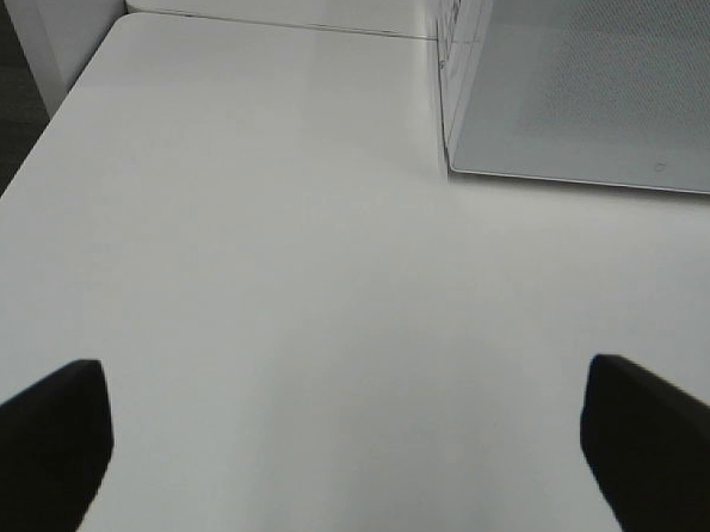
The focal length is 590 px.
dist the spot at pixel [289, 395] to the spot at pixel [233, 490]?
A. 18.3cm
B. 10.6cm
C. 6.2cm
Answer:
C. 6.2cm
Please report the distance between the lens and the spot at pixel [390, 103].
A. 32.1cm
B. 56.2cm
Answer:
B. 56.2cm
The spot at pixel [233, 490] is how far from the camera?
A. 15.3cm
B. 32.3cm
C. 7.2cm
D. 68.4cm
Answer:
B. 32.3cm
how far between the spot at pixel [652, 23] and the spot at pixel [53, 76]
A. 50.8cm
B. 103.9cm
Answer:
A. 50.8cm
Looking at this photo, what's the depth of the spot at pixel [53, 76]?
A. 117.7cm
B. 55.3cm
Answer:
B. 55.3cm
Length of the straight line joining the spot at pixel [255, 346] and the spot at pixel [390, 103]?
A. 15.1cm
B. 29.3cm
Answer:
B. 29.3cm
Report the depth value at the spot at pixel [289, 395].
A. 36.0cm
B. 7.5cm
C. 3.4cm
D. 16.5cm
Answer:
A. 36.0cm
What's the depth to the spot at pixel [652, 23]?
A. 38.2cm
B. 62.8cm
Answer:
A. 38.2cm
